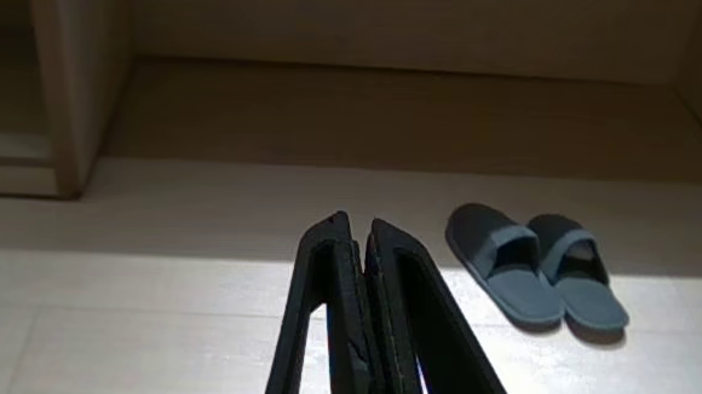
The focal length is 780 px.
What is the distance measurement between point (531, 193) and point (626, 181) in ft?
0.622

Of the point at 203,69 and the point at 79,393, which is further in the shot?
the point at 203,69

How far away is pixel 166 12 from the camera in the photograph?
1618 millimetres

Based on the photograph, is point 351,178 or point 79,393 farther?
point 351,178

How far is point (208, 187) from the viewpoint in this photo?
4.258ft

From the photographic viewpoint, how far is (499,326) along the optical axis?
3.578ft

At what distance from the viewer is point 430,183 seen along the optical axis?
136.8 cm

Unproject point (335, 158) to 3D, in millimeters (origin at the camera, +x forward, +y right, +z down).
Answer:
(1405, -30, -65)

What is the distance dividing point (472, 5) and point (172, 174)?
2.379 ft

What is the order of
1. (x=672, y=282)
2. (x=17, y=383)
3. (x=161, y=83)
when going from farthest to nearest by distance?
(x=161, y=83) > (x=672, y=282) > (x=17, y=383)

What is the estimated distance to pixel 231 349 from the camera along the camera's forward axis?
100.2 centimetres

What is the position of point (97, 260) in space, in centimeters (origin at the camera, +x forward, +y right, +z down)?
(112.0, -37.2, 9.3)

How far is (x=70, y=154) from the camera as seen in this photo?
118.8cm

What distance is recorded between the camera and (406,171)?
54.98 inches

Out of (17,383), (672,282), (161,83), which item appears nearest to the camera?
(17,383)

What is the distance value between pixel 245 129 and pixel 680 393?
33.41 inches

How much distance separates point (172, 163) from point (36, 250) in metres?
0.299

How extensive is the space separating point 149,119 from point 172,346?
0.587m

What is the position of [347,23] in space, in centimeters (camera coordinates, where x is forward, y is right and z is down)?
(165.2, -1.1, -35.3)

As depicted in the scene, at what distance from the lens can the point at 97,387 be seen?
0.928 metres

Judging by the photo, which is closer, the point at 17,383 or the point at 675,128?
the point at 17,383

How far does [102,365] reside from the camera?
3.144 feet

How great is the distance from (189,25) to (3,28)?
370 millimetres
